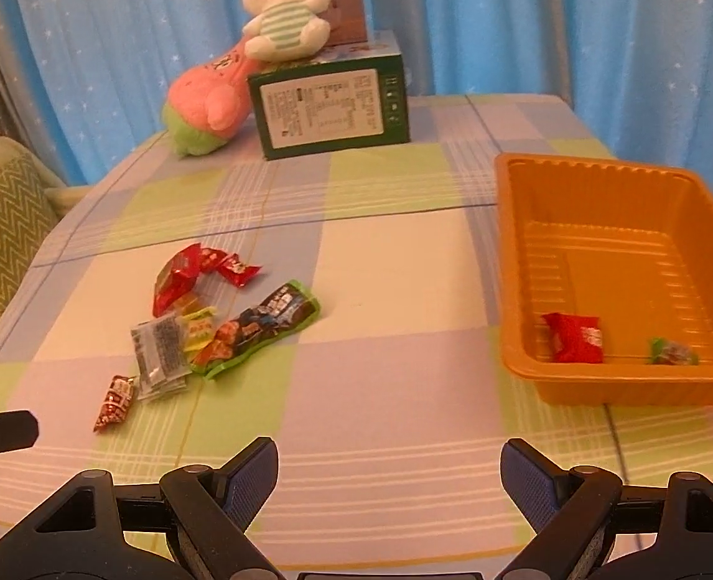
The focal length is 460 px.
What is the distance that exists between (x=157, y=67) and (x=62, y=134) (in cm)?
52.6

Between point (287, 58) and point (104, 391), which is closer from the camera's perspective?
point (104, 391)

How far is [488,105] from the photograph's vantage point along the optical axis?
28.10 inches

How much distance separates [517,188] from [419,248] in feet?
0.363

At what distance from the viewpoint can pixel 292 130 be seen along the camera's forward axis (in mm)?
605

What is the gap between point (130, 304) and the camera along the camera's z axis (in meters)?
0.434

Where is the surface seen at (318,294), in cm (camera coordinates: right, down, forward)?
(-3.2, 0.4, 40.0)

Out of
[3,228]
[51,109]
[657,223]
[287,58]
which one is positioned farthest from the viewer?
[51,109]

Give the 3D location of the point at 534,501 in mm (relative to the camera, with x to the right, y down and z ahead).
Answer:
(41, 49, 95)

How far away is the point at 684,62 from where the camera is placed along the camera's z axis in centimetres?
61.2

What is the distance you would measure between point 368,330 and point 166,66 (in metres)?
0.986

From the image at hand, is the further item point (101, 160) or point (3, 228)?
point (101, 160)

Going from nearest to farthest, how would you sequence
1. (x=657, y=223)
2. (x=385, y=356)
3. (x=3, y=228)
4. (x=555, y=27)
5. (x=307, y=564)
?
1. (x=307, y=564)
2. (x=385, y=356)
3. (x=657, y=223)
4. (x=555, y=27)
5. (x=3, y=228)

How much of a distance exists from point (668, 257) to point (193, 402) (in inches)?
17.20

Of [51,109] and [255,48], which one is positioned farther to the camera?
[51,109]

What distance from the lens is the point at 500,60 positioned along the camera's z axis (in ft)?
2.664

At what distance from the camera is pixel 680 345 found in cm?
27.4

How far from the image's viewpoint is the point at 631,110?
0.765 meters

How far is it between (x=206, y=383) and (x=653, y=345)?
339 millimetres

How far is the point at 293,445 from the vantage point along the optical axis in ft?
0.946

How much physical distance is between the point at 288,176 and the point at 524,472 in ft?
1.739

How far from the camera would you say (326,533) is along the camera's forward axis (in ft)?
0.785

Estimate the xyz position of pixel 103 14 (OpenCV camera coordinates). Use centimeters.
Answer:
(-67.4, -74.1, 94.4)
